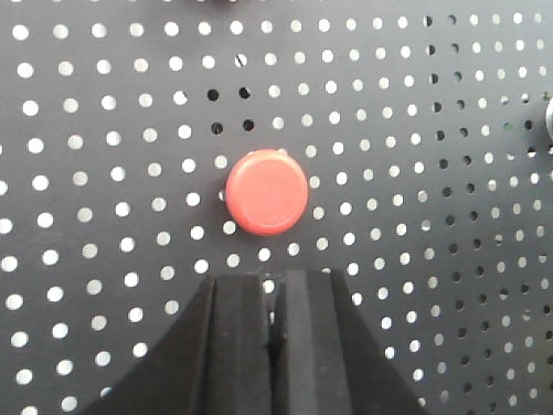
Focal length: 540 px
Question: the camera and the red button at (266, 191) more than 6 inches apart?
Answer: yes

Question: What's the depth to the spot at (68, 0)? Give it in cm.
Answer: 22.6 centimeters

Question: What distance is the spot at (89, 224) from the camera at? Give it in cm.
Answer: 23.8 centimeters

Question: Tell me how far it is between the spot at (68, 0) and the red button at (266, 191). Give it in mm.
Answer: 118 millimeters

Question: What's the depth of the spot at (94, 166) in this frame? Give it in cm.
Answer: 23.6 centimeters

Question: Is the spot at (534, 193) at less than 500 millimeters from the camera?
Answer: yes

